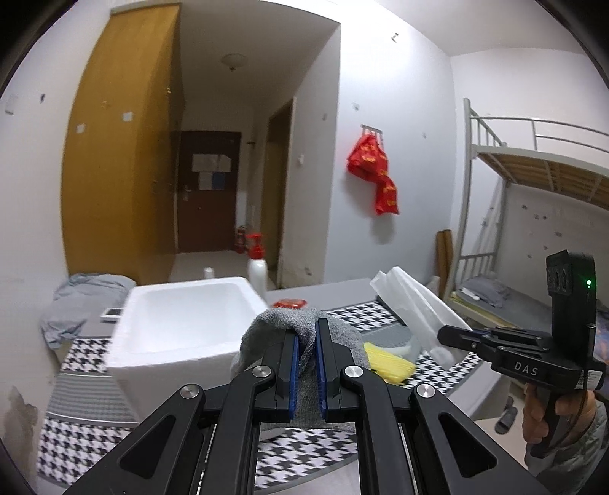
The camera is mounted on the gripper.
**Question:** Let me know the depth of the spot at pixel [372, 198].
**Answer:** 5.5 ft

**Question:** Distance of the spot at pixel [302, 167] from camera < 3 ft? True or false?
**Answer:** false

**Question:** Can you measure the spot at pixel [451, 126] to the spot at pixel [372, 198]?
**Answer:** 5.0 ft

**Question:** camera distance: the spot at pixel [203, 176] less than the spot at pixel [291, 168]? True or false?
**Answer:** false

